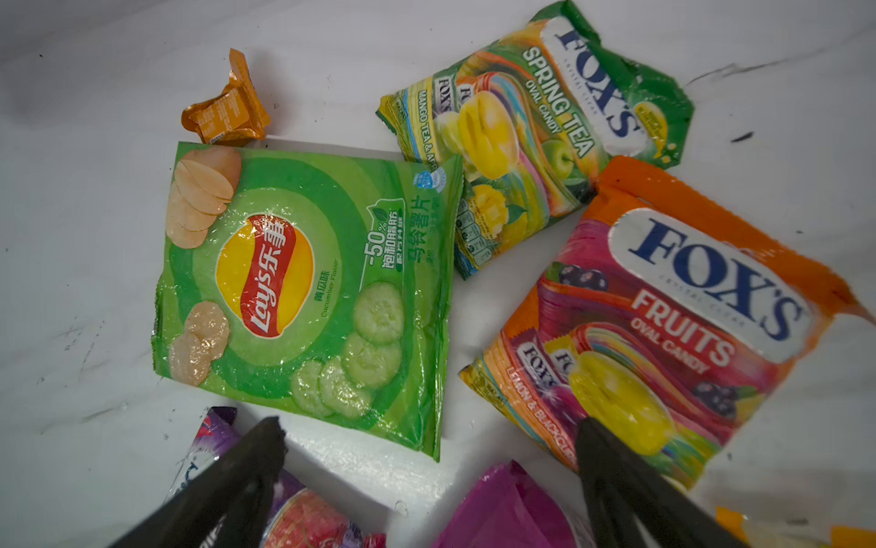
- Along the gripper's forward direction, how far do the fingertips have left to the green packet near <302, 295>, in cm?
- The green packet near <302, 295> is 11.2 cm ahead.
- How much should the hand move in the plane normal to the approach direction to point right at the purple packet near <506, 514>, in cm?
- The alignment correction needed for the purple packet near <506, 514> in gripper coordinates is 3.8 cm to the right and 8.1 cm down.
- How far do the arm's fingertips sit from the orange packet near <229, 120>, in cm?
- roughly 25.8 cm
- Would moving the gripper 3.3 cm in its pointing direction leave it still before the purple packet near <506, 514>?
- nope
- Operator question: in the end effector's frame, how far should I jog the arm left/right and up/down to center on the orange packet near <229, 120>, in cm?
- Move 15.5 cm to the left and 7.4 cm up.
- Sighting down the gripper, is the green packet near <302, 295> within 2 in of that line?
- nope
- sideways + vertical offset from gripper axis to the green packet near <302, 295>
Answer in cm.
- The sideways and vertical offset from the gripper's axis to the green packet near <302, 295> is 8.6 cm to the left and 2.3 cm down.
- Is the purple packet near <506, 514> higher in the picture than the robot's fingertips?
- Nope.
